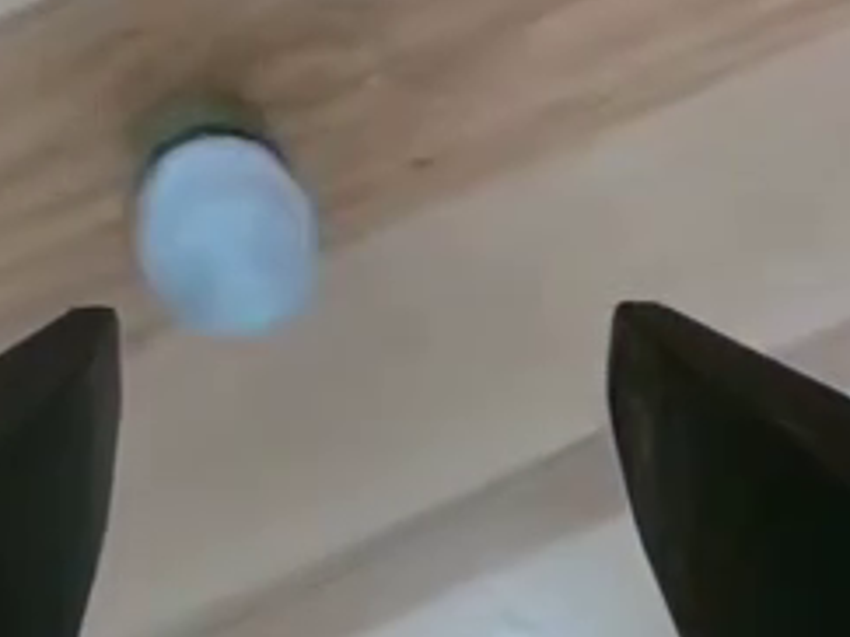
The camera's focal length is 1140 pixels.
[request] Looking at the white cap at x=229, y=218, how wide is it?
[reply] For the white cap at x=229, y=218, the width is 1.9 centimeters.
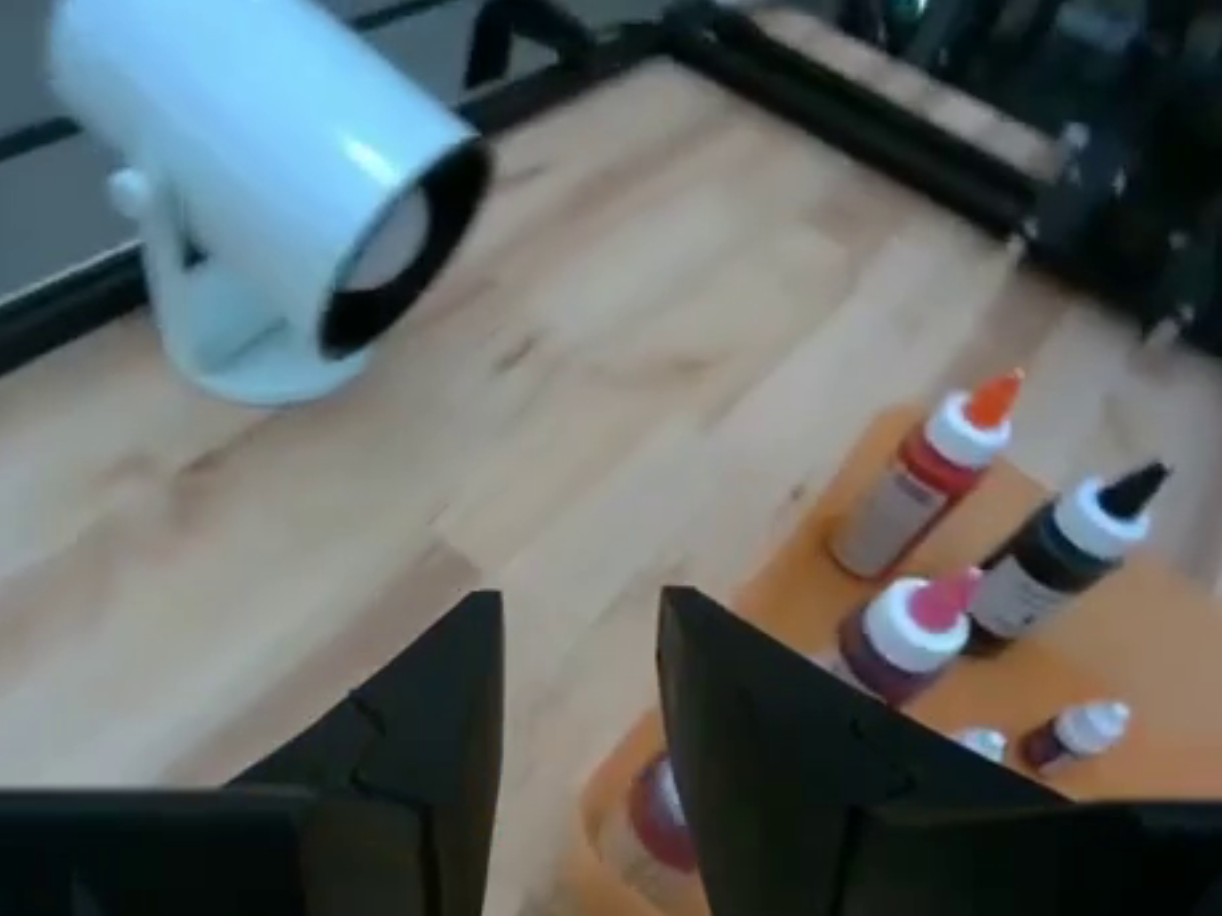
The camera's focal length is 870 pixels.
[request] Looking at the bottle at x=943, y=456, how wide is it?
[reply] For the bottle at x=943, y=456, the width is 3.3 centimeters.
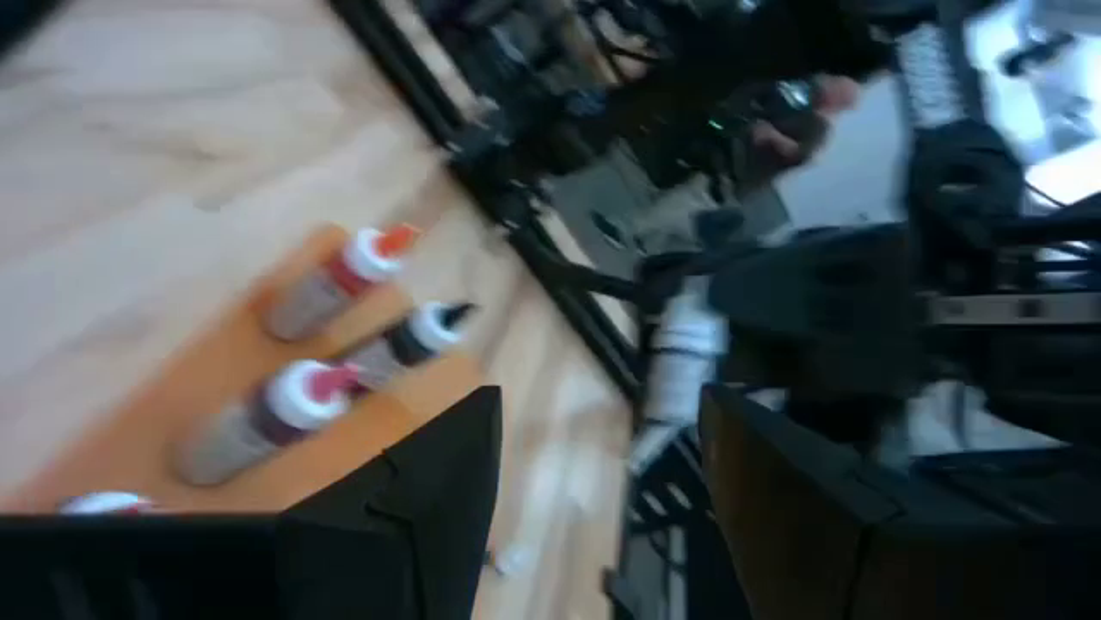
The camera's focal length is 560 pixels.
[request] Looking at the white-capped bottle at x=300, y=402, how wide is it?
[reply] For the white-capped bottle at x=300, y=402, the width is 2.5 centimeters.
